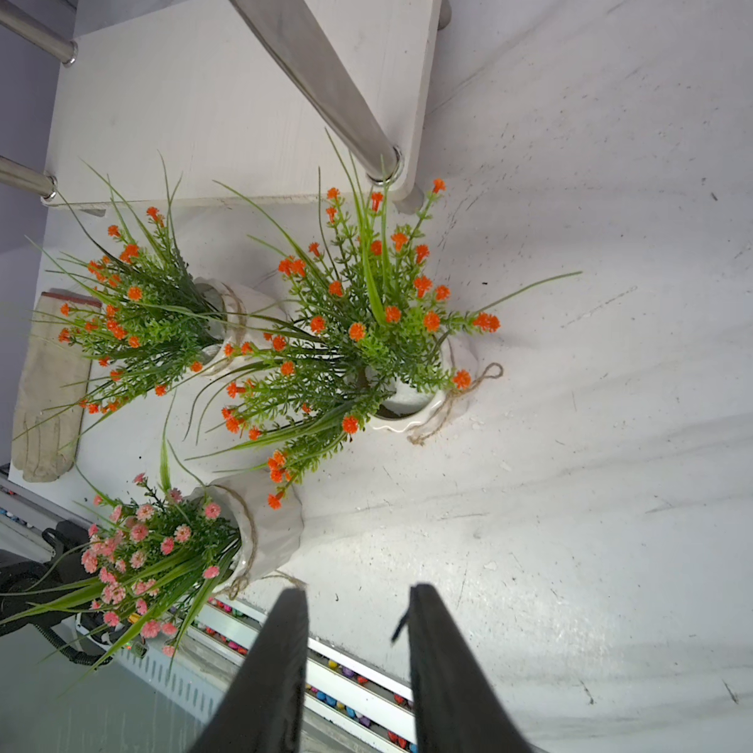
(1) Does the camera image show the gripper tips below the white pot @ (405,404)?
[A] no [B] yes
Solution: [B]
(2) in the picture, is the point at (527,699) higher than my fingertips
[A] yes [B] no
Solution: [B]
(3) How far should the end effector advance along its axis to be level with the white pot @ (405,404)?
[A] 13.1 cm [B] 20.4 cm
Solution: [B]
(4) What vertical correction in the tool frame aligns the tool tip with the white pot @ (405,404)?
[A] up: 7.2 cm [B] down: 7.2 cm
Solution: [B]
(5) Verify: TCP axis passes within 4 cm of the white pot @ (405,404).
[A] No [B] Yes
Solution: [A]
